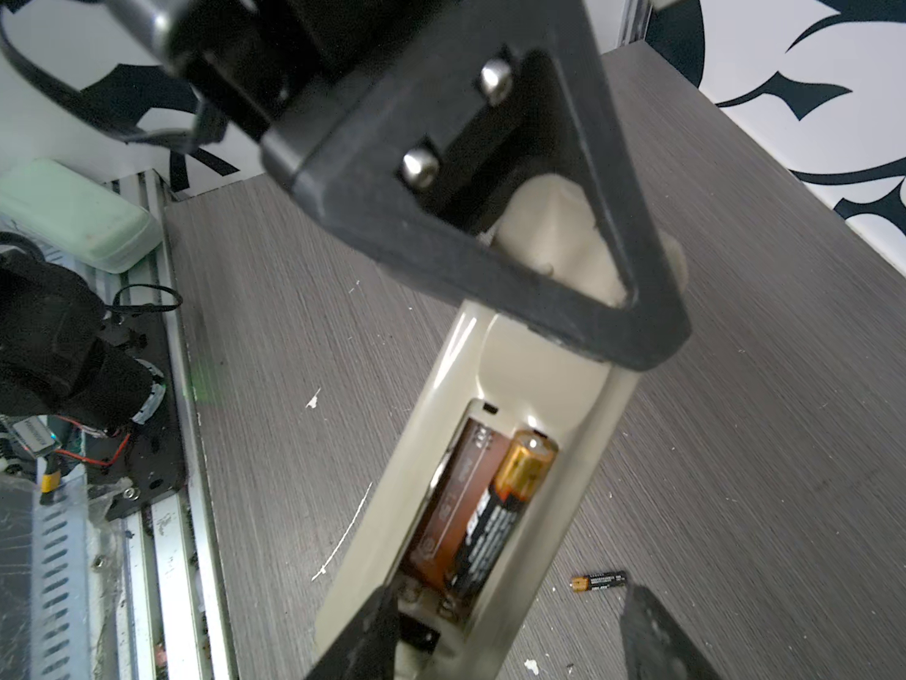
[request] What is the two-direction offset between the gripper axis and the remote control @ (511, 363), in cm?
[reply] 0.1 cm to the right, then 4.6 cm up.
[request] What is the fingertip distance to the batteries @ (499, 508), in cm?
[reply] Roughly 2.1 cm.
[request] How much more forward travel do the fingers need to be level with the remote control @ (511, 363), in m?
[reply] Roughly 0.024 m.
